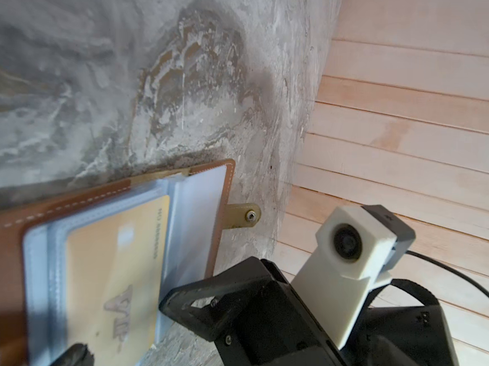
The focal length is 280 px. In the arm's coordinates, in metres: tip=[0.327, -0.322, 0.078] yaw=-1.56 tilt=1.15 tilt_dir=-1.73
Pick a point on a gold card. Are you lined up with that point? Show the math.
Gold card: at (114, 250)
Where the gripper would land if it went straight down: (102, 298)
Offset right in the image ≈ 0.011 m
Offset up in the image ≈ 0.016 m
Image right, in the arm's axes = (cos(yaw), sin(yaw)) = (cos(-1.56), sin(-1.56)) = (0.011, -1.000)
Image up, in the arm's axes = (-sin(yaw), cos(yaw)) = (1.000, 0.011)
Move = offset right * image right + offset up * image up = 0.011 * (0.011, -1.000) + 0.016 * (1.000, 0.011) = (0.016, -0.011) m
Goal = tip + move = (0.327, -0.322) + (0.016, -0.011) = (0.343, -0.333) m
Distance to move = sqrt(0.016^2 + (-0.011)^2) = 0.019 m
Lined up (within 0.02 m)? 0.019 < 0.02, so yes
